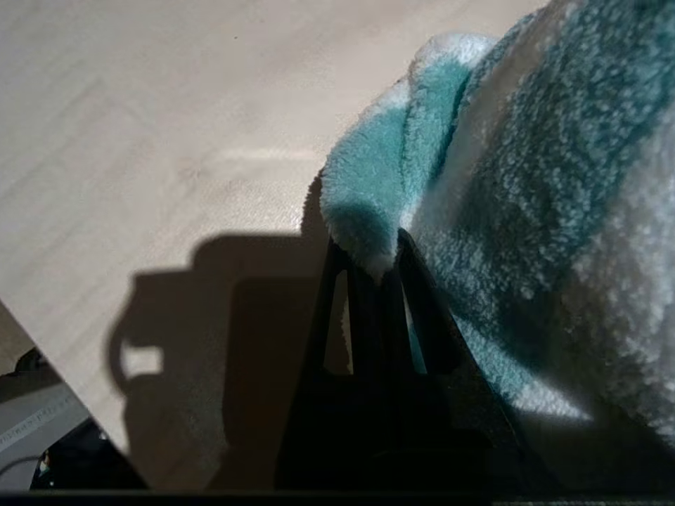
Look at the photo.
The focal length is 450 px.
From the viewpoint of this photo, the surface at <263, 328> is 15.6 cm away.
The distance between the camera and the surface at <121, 31> comes out to 16.3 cm.
The surface at <95, 242> has a depth from the camera of 15.6 cm.
In this image, the depth of the surface at <240, 83> is roughly 16.4 cm.
The surface at <169, 253> sits 15.7 cm from the camera.
The z-distance from the camera to the surface at <124, 91> is 16.1 cm.
